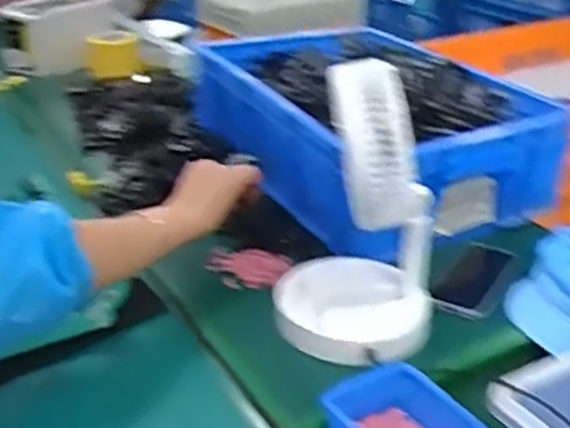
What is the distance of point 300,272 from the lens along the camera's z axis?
89.7 centimetres

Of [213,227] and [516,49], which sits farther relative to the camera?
[516,49]

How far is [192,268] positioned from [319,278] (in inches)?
6.50

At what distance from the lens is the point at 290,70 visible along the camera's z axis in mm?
1276

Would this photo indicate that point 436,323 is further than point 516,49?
No

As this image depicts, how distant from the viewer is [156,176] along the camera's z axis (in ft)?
3.782

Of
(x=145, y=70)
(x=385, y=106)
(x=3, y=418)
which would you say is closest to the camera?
(x=385, y=106)

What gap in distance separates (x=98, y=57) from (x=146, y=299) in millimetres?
804

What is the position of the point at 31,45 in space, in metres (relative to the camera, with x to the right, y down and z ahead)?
(-0.543, -0.361, 1.646)

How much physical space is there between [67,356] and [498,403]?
1.429 ft

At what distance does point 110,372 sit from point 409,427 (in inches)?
12.34

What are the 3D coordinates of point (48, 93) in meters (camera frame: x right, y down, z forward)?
(-0.463, -0.236, 1.506)

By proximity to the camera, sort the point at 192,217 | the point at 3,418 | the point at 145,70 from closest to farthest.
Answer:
the point at 3,418 < the point at 192,217 < the point at 145,70

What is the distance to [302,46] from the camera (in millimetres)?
1300

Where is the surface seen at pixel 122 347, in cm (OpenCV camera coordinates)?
(-17.7, 14.5, 83.5)

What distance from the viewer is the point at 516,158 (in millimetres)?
951

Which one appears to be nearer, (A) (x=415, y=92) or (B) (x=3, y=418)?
(B) (x=3, y=418)

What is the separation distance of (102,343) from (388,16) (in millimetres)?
1925

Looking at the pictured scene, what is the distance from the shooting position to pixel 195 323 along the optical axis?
2.806 ft

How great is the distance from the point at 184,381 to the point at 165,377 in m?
0.020

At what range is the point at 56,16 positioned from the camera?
165.0cm

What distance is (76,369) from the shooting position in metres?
0.800

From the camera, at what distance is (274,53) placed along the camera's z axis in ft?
4.185
